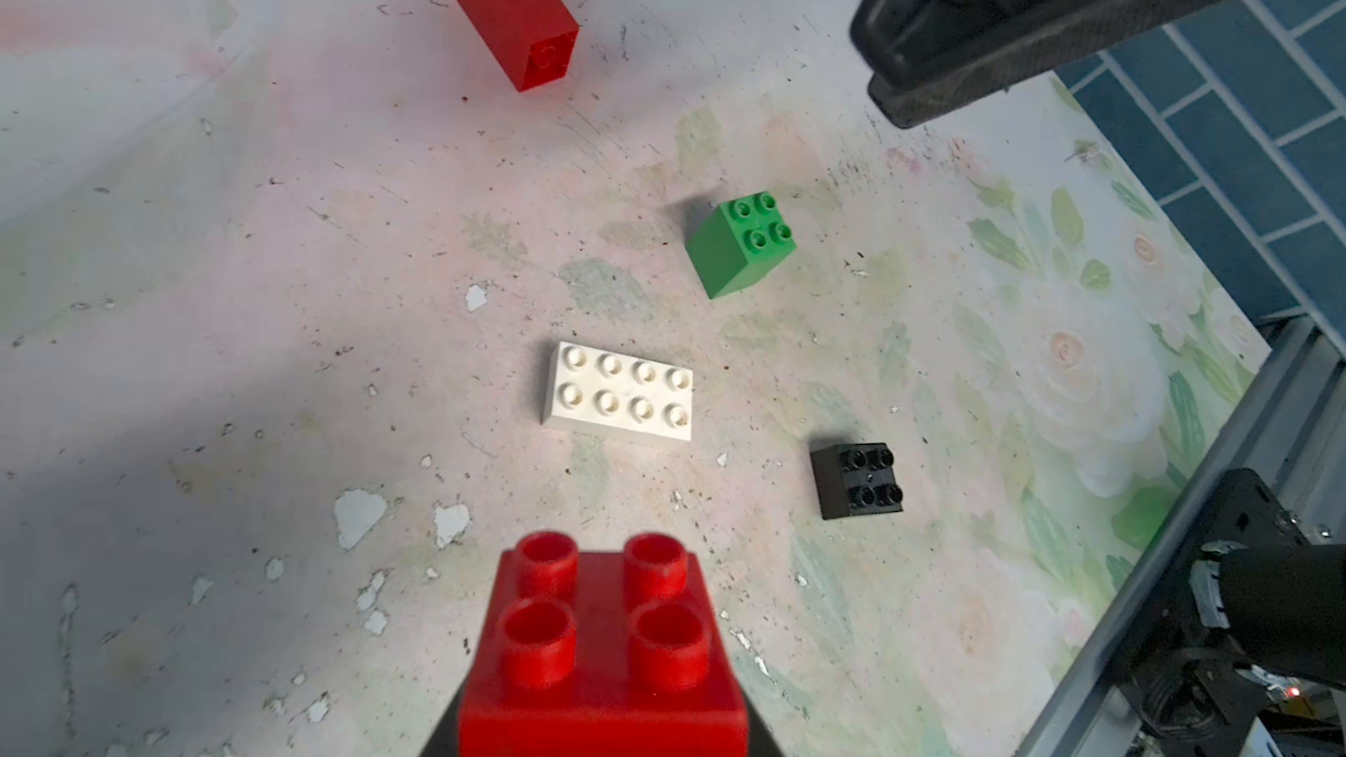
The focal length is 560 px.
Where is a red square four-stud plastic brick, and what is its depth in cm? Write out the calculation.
Position in the image: (600, 677)
Endpoints: (468, 672), (733, 672)
Span in the image = 733 - 468 = 265 px
Actual span: about 3.0 cm
Depth = focal length * actual span / span in the image = 560 * 3.0 / 265 = 6.3 cm
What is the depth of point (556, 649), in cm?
6.2
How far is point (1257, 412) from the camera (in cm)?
40.5
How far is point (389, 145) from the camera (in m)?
0.268
